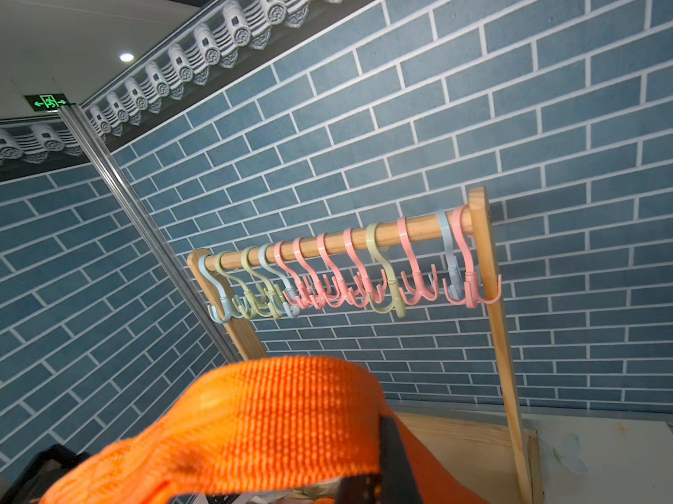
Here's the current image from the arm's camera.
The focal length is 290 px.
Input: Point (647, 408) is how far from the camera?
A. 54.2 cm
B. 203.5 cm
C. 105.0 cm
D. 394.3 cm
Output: A
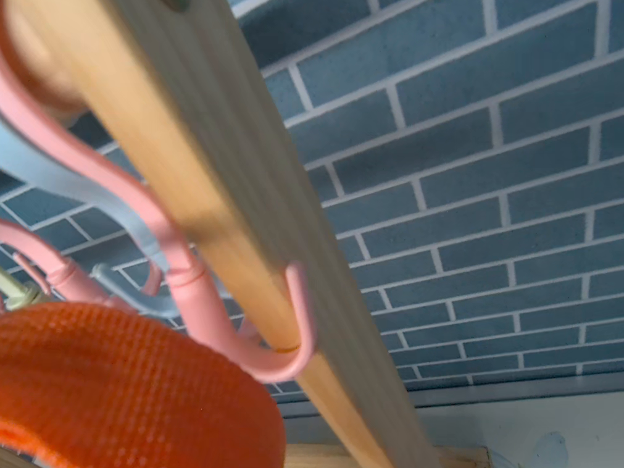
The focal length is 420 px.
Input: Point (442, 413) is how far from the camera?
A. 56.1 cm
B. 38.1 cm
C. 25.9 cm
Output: A
